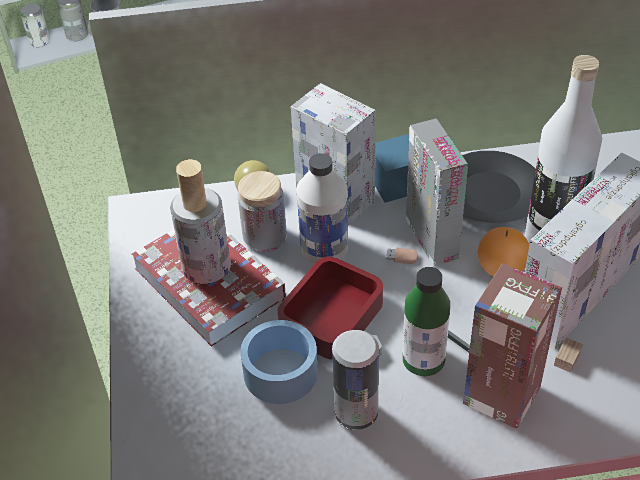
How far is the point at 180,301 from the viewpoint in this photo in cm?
132.0

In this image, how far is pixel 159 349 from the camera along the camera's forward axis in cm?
130.6

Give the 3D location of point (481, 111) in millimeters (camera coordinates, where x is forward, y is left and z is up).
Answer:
(1909, -306, 244)

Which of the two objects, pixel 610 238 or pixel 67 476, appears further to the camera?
pixel 67 476

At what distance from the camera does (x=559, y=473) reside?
46.43 inches

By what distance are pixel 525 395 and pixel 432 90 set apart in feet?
2.714

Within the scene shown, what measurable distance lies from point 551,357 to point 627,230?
0.612 ft

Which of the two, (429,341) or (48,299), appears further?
(48,299)

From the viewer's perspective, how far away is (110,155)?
9.274ft

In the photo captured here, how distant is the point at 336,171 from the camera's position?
4.545 feet

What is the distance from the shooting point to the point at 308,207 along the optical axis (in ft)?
4.342

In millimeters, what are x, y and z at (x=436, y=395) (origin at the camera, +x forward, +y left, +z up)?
(1243, -144, -192)

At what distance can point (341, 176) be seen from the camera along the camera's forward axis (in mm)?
1385

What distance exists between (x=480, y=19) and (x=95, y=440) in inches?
38.33

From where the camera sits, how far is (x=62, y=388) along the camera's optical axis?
1.451m

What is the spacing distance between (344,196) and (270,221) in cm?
11.3

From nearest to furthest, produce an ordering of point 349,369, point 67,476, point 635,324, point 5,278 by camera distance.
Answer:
point 349,369, point 5,278, point 635,324, point 67,476
